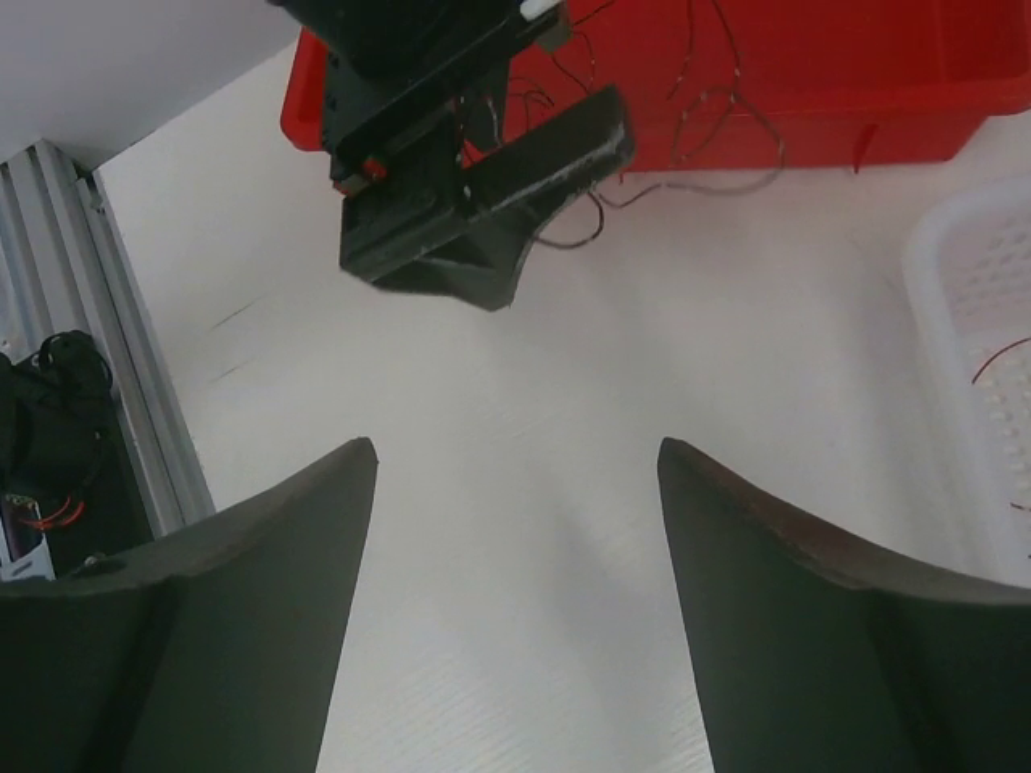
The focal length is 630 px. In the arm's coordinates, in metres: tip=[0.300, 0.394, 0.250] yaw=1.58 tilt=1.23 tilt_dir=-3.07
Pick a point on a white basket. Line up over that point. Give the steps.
White basket: pixel (968, 256)
Where the gripper would land: (592, 556)
Gap right in the image ≈ 0.194 m
Gap up in the image ≈ 0.129 m
Image right, in the arm's axes = (cos(yaw), sin(yaw)) = (cos(1.58), sin(1.58)) = (-0.009, 1.000)
Image up, in the arm's axes = (-sin(yaw), cos(yaw)) = (-1.000, -0.009)
Move = gap right × image right + gap up × image up = 0.194 × (-0.009, 1.000) + 0.129 × (-1.000, -0.009) = (-0.131, 0.193) m
Goal = tip + move = (0.300, 0.394) + (-0.131, 0.193) = (0.169, 0.587) m
Distance to move = √((-0.131)² + 0.193²) = 0.233 m
Lined up already (within 0.02 m)? 0.233 ≥ 0.02, so no
